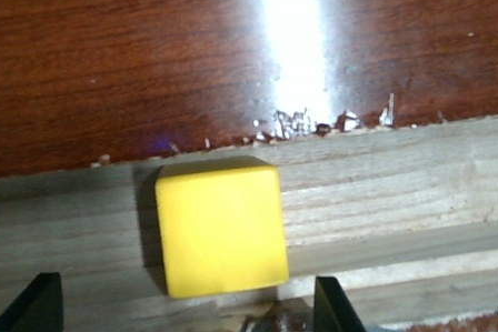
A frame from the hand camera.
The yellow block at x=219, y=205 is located 35 mm from the end effector's fingertips.
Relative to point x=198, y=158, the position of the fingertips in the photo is lower.
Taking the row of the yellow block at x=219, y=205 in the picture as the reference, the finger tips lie below it.
